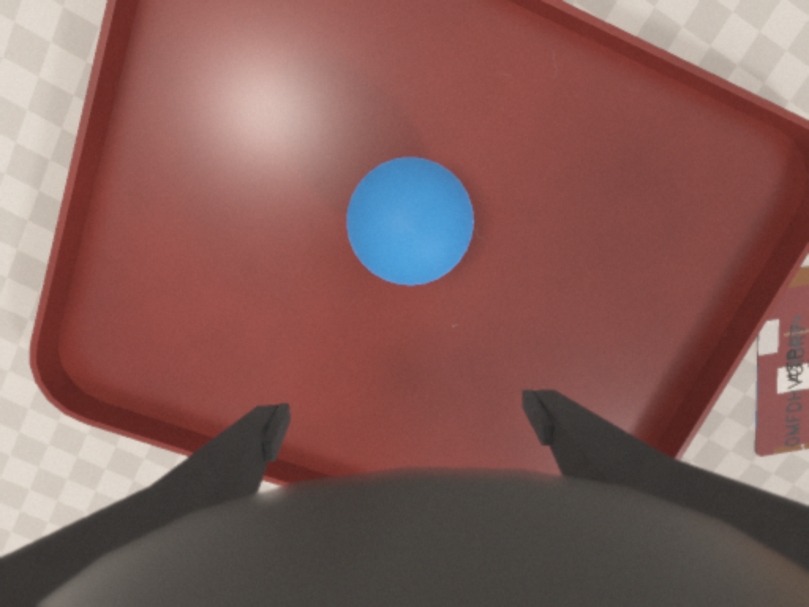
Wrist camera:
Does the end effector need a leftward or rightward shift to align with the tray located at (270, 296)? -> Left
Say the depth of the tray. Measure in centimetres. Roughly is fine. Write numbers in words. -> Twenty-one centimetres
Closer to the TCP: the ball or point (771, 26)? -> The ball
